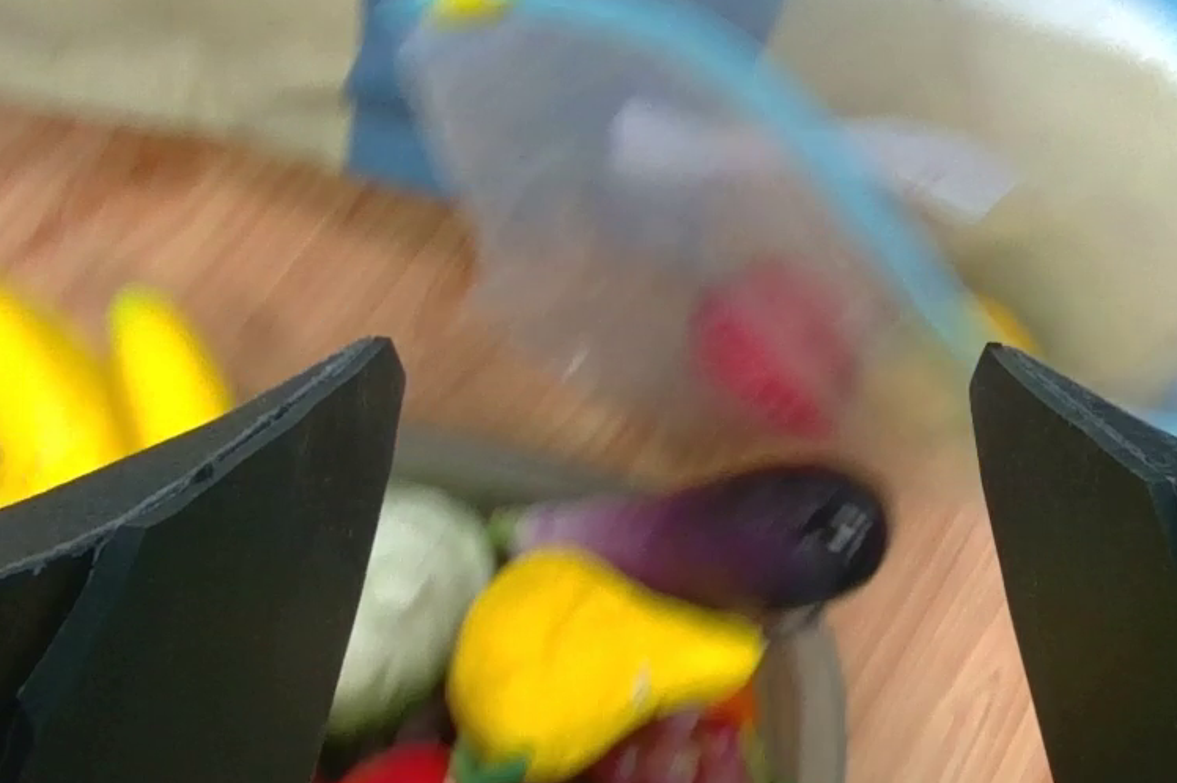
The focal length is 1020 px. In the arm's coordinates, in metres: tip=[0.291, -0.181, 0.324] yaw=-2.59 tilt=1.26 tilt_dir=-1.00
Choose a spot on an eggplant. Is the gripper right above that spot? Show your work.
Eggplant: pixel (763, 538)
Where the gripper would land: (723, 521)
Error right in the picture ≈ 0.013 m
Error up in the picture ≈ -0.006 m
Picture right, in the arm's axes = (cos(yaw), sin(yaw)) = (cos(-2.59), sin(-2.59)) = (-0.852, -0.524)
Picture up, in the arm's axes = (-sin(yaw), cos(yaw)) = (0.524, -0.852)
Move = error right * picture right + error up * picture up = 0.013 * (-0.852, -0.524) + (-0.006) * (0.524, -0.852) = (-0.014, -0.002) m
New position = tip + move = (0.291, -0.181) + (-0.014, -0.002) = (0.277, -0.183) m
Distance to move = sqrt((-0.014)^2 + (-0.002)^2) = 0.014 m
Lined up (within 0.02 m)? 0.014 < 0.02, so yes
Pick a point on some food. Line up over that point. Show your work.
Food: pixel (589, 656)
Where the gripper would land: (723, 521)
Error right in the picture ≈ -0.039 m
Error up in the picture ≈ -0.038 m
Picture right, in the arm's axes = (cos(yaw), sin(yaw)) = (cos(-2.59), sin(-2.59)) = (-0.852, -0.524)
Picture up, in the arm's axes = (-sin(yaw), cos(yaw)) = (0.524, -0.852)
Move = error right * picture right + error up * picture up = -0.039 * (-0.852, -0.524) + (-0.038) * (0.524, -0.852) = (0.013, 0.053) m
New position = tip + move = (0.291, -0.181) + (0.013, 0.053) = (0.304, -0.128) m
Distance to move = sqrt(0.013^2 + 0.053^2) = 0.055 m
Lined up before moving (within 0.02 m)? 0.055 >= 0.02, so no
